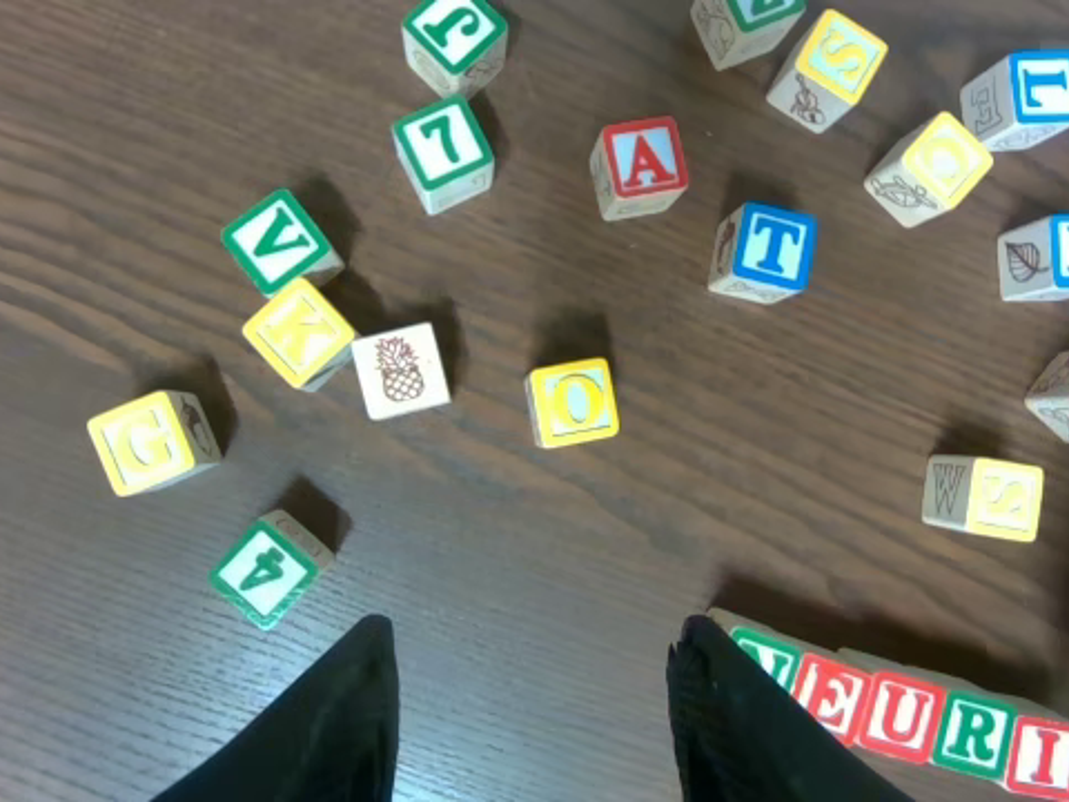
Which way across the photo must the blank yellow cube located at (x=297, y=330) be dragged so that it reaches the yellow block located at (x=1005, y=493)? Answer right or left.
right

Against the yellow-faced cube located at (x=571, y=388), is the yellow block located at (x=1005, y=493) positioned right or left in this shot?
right

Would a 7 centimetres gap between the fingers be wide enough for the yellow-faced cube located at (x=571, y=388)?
Yes

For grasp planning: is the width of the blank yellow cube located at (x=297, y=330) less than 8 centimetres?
Yes

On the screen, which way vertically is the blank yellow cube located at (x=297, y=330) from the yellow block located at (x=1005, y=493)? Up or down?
up

